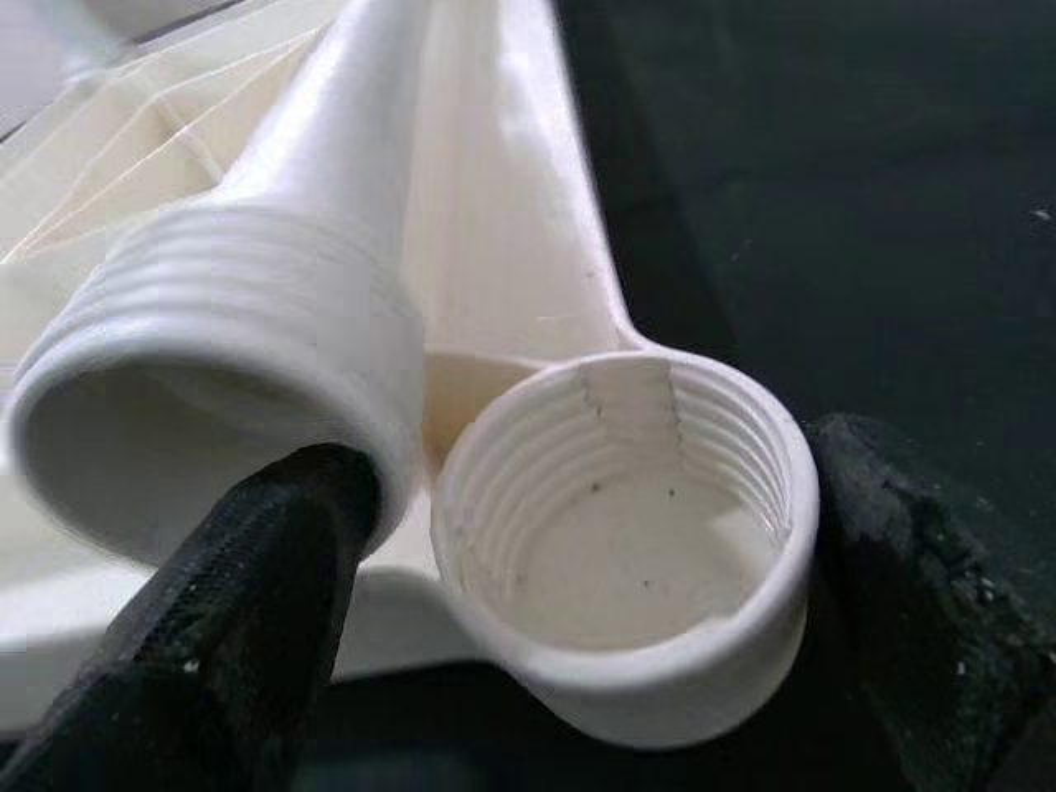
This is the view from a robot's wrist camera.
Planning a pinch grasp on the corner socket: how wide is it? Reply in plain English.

The physical width of the corner socket comes out to 4.8 cm.

